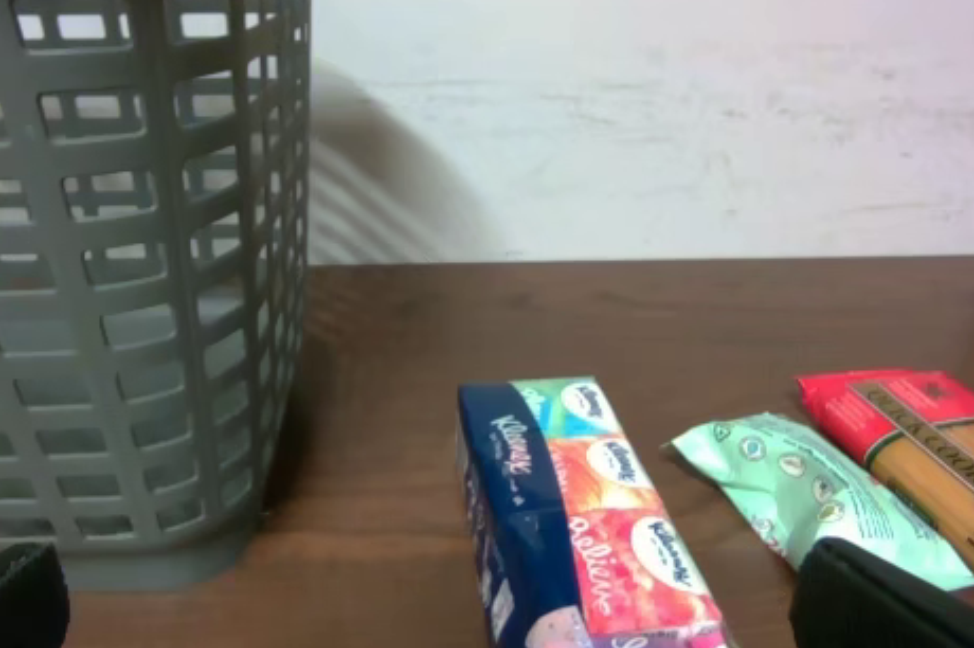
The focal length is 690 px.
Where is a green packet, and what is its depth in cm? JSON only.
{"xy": [786, 481], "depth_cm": 32.0}
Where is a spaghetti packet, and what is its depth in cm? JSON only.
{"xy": [958, 471], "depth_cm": 32.9}
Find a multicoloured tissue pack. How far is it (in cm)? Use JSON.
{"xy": [596, 566], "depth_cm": 24.1}
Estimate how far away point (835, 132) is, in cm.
58.0
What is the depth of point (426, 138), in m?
0.57
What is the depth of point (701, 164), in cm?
59.0
